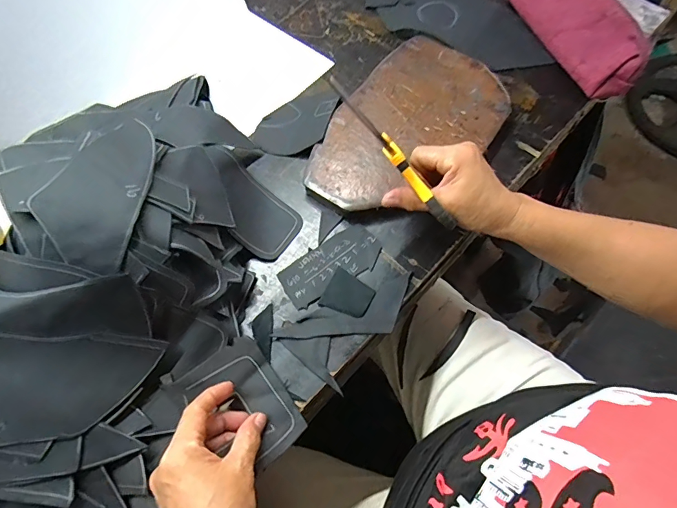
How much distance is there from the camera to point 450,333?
0.50 metres

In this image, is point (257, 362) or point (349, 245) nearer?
point (257, 362)

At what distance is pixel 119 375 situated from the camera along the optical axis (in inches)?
14.61

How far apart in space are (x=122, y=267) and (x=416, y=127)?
1.140ft

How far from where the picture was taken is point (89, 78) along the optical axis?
1.724 ft

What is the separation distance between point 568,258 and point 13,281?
47.5cm

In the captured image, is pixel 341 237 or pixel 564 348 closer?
pixel 341 237

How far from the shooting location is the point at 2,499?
342 millimetres

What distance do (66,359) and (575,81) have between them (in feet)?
2.07

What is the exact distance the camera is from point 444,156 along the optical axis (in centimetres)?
39.3

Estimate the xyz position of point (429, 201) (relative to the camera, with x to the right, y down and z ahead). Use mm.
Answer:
(83, -48, 385)

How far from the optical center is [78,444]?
0.35 m

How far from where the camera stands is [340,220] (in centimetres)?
47.1

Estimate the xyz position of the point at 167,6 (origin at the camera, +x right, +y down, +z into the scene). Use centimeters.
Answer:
(-21.8, -31.6, 54.5)

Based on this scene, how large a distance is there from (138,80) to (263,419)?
1.493 feet

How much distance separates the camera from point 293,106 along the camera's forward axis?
1.777 ft

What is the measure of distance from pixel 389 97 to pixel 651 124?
123.7 cm

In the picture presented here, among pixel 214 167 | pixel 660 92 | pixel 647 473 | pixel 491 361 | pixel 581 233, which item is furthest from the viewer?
pixel 660 92

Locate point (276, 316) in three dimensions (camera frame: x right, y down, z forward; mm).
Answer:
(-62, 62, 427)

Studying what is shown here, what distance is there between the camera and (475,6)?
613mm

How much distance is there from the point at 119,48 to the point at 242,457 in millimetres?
501

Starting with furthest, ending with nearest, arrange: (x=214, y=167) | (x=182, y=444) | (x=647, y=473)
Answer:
(x=214, y=167)
(x=182, y=444)
(x=647, y=473)

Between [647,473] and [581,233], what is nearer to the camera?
[647,473]
